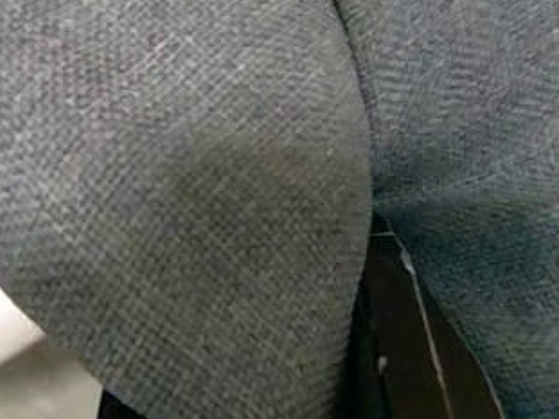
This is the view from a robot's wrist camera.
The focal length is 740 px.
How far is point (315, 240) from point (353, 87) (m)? 0.017 metres
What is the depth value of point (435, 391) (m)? 0.069 metres
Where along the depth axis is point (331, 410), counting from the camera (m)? 0.071 metres
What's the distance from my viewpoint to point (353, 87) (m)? 0.077 metres
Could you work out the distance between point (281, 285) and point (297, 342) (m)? 0.006 metres
